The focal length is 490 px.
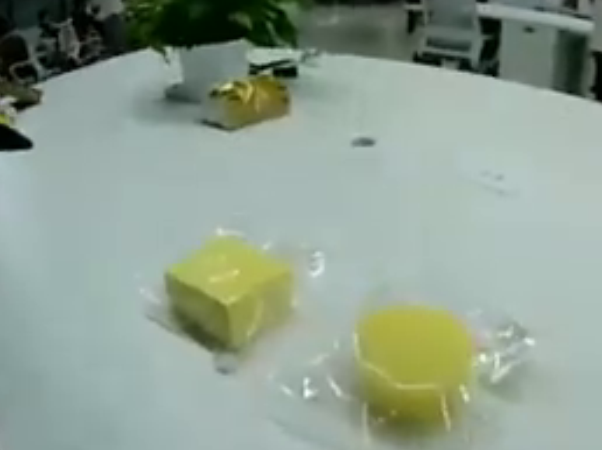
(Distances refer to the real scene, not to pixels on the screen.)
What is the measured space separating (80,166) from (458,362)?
713 mm

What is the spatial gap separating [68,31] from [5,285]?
5.797m

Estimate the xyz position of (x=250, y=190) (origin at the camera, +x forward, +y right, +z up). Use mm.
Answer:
(614, -63, 44)

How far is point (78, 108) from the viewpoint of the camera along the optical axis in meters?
1.206

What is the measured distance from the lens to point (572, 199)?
53.5 cm

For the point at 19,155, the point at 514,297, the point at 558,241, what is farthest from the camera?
the point at 19,155

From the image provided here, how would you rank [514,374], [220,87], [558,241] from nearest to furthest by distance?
[514,374]
[558,241]
[220,87]

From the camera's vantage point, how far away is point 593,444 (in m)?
0.248

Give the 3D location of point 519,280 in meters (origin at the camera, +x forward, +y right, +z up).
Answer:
(0.406, 0.193, -0.047)

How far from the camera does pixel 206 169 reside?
2.268 feet

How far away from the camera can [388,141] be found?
2.409 ft

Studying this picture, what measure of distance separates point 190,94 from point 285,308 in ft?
2.525

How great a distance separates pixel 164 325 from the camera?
0.400 meters

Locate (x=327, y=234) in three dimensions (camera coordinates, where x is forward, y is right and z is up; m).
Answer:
(0.502, 0.027, -0.009)

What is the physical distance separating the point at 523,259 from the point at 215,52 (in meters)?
0.740

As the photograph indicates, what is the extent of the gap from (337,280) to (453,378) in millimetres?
175

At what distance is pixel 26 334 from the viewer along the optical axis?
40.7 centimetres

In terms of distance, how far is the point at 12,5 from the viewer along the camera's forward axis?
486.4 centimetres

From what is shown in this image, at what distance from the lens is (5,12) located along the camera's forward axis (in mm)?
4851

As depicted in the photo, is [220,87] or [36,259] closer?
[36,259]

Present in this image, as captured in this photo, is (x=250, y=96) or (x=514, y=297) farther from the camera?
(x=250, y=96)

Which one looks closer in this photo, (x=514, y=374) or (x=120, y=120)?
(x=514, y=374)

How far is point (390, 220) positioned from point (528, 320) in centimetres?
19.9
